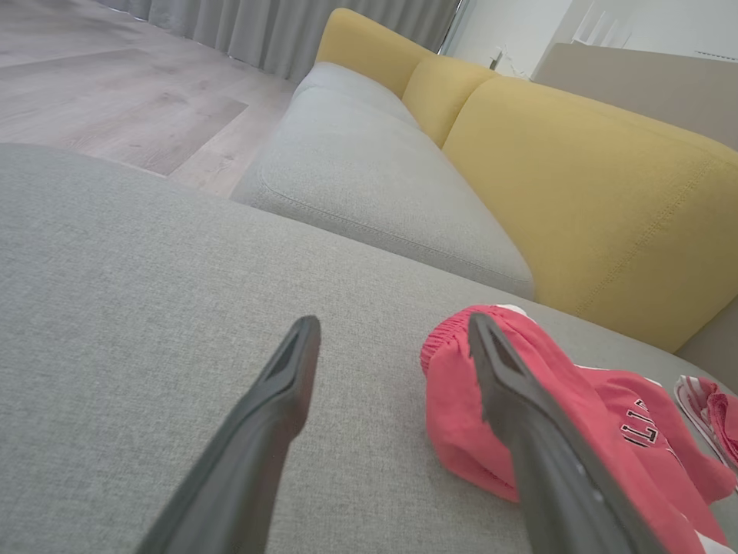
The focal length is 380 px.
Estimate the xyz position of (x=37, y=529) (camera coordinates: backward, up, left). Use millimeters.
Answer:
(-133, -93, 122)

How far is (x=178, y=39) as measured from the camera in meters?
3.026

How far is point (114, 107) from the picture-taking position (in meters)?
1.450

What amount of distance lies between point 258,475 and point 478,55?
2.838 m

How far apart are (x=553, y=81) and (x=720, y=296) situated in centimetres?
122.5

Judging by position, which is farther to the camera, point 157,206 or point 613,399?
point 157,206

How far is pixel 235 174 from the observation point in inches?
54.33

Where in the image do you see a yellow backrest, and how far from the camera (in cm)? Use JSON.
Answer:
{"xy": [607, 201], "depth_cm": 65.9}

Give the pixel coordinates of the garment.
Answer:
[605,418]

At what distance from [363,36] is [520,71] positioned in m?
1.190

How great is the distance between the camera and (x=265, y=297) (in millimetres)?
279

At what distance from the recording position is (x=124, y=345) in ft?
0.677

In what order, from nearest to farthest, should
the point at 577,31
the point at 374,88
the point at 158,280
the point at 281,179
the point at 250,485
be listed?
the point at 250,485 → the point at 158,280 → the point at 281,179 → the point at 577,31 → the point at 374,88

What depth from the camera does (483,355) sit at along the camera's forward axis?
0.298 feet

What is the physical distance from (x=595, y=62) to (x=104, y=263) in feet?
5.354

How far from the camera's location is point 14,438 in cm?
15.3

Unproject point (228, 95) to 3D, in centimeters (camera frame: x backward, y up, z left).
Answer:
(-218.8, 101.9, 78.6)

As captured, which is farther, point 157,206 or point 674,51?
point 674,51

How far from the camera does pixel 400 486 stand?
7.66 inches
